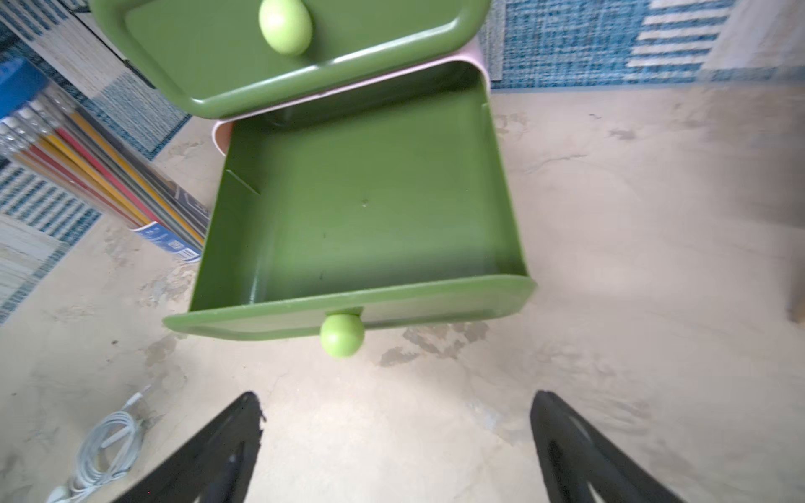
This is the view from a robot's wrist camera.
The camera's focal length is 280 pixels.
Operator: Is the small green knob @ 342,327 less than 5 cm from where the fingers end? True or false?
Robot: false
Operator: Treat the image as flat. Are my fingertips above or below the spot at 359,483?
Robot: above
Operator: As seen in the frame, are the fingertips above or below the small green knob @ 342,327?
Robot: below
